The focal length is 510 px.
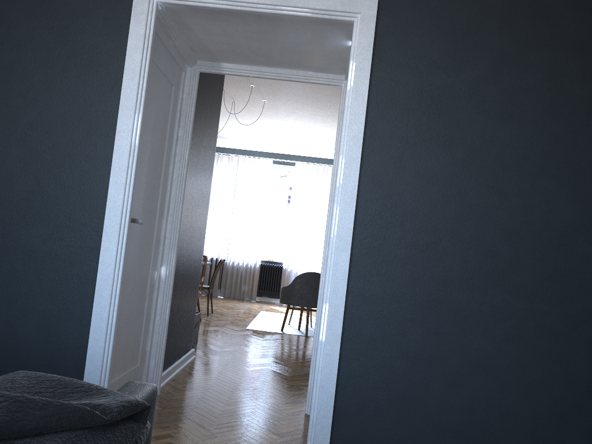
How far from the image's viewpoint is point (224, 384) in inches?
149

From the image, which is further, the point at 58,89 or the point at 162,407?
the point at 162,407

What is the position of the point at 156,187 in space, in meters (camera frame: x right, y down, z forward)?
(-0.85, -0.26, 3.14)

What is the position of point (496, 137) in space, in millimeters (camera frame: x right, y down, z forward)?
(950, -437, 2425)

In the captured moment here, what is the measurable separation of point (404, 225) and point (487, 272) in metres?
0.44

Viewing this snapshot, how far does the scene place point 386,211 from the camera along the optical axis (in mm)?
2424

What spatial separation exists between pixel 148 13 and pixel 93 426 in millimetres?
2021

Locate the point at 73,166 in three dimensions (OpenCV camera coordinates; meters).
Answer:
(-1.08, -0.31, 2.48)

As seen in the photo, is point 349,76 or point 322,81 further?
point 322,81

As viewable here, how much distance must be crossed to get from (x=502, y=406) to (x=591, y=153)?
1.25m

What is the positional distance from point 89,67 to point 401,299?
6.14 ft

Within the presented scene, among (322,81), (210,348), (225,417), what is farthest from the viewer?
(210,348)

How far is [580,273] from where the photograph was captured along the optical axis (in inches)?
93.8

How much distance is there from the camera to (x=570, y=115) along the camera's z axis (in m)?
2.42

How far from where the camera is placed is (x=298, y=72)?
3402mm

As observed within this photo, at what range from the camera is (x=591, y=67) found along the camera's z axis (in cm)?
243

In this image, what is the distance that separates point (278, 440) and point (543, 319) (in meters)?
1.50

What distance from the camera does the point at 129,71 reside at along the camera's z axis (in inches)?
96.9

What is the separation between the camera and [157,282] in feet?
10.8

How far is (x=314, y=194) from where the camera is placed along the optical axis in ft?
32.6

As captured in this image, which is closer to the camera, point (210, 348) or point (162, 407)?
point (162, 407)

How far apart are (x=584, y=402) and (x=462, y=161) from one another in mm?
1243

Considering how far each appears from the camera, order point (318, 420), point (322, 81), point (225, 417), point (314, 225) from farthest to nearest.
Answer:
point (314, 225)
point (322, 81)
point (225, 417)
point (318, 420)
